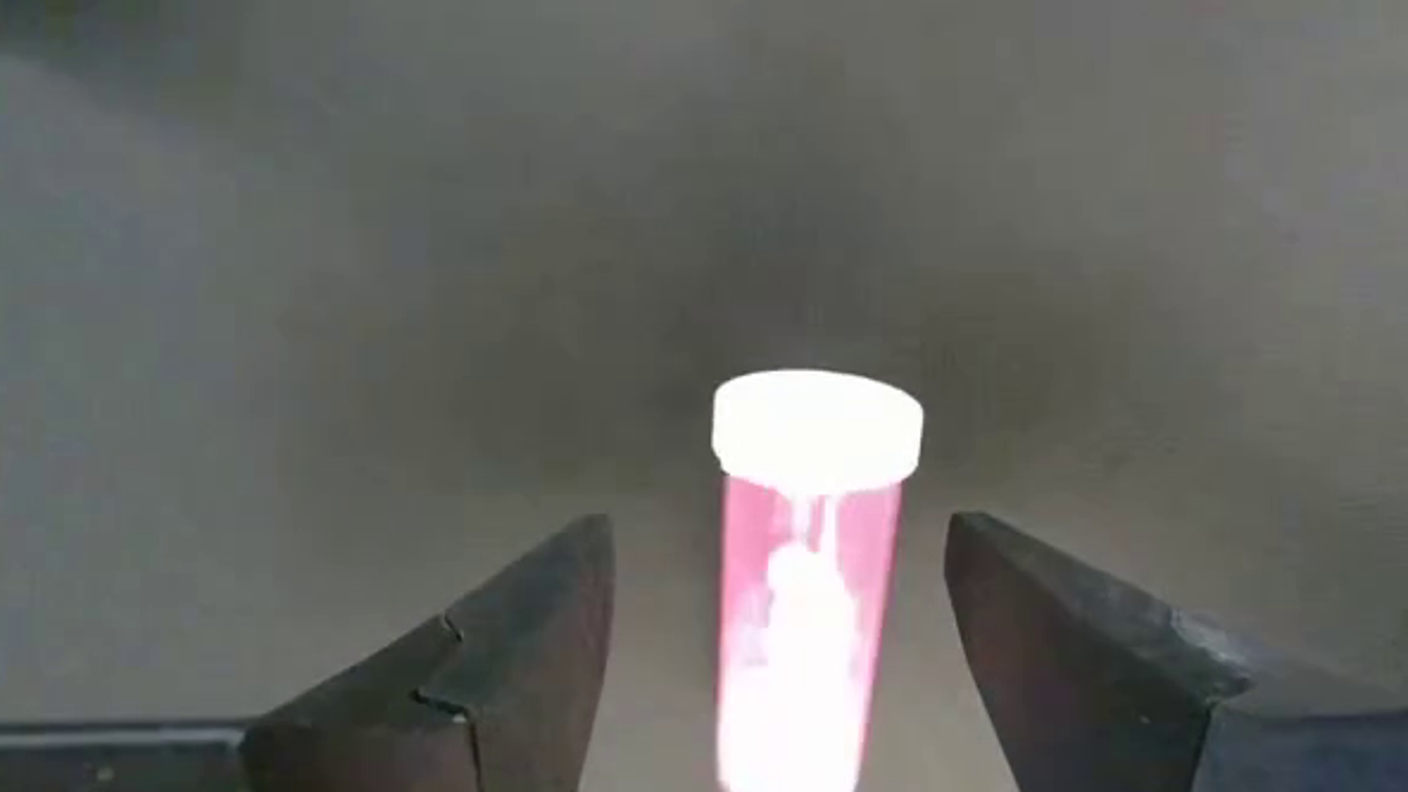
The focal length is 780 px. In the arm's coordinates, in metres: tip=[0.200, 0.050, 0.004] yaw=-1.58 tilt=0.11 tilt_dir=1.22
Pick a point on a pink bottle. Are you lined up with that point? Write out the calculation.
Pink bottle: pixel (812, 495)
Going straight down, the gripper lands at: (800, 562)
Gap right in the picture ~ 0.001 m
Gap up in the picture ~ 0.015 m
Picture right, in the arm's axes = (cos(yaw), sin(yaw)) = (cos(-1.58), sin(-1.58)) = (-0.009, -1.000)
Picture up, in the arm's axes = (-sin(yaw), cos(yaw)) = (1.000, -0.009)
Move = gap right * picture right + gap up * picture up = 0.001 * (-0.009, -1.000) + 0.015 * (1.000, -0.009) = (0.015, -0.001) m
Target = tip + move = (0.200, 0.050) + (0.015, -0.001) = (0.215, 0.049) m
Distance to move = sqrt(0.015**2 + (-0.001)**2) = 0.015 m
Lined up (within 0.02 m)? 0.015 < 0.02, so yes
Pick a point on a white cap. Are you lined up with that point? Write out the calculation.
White cap: pixel (790, 453)
Going straight down, the gripper lands at: (800, 562)
Gap right in the picture ~ -0.002 m
Gap up in the picture ~ 0.020 m
Picture right, in the arm's axes = (cos(yaw), sin(yaw)) = (cos(-1.58), sin(-1.58)) = (-0.009, -1.000)
Picture up, in the arm's axes = (-sin(yaw), cos(yaw)) = (1.000, -0.009)
Move = gap right * picture right + gap up * picture up = -0.002 * (-0.009, -1.000) + 0.020 * (1.000, -0.009) = (0.020, 0.002) m
Target = tip + move = (0.200, 0.050) + (0.020, 0.002) = (0.220, 0.052) m
Distance to move = sqrt(0.020**2 + 0.002**2) = 0.02010 m
Lined up (within 0.02 m)? 0.02010 >= 0.02, so no
